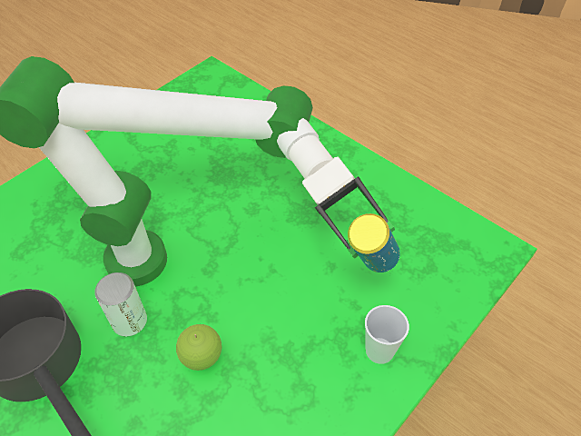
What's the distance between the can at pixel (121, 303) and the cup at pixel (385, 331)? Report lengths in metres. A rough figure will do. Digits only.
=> 0.46
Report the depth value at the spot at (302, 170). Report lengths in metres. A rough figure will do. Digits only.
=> 1.01
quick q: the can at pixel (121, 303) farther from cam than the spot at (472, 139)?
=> no
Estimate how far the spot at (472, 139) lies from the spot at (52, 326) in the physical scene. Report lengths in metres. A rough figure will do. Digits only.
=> 2.08
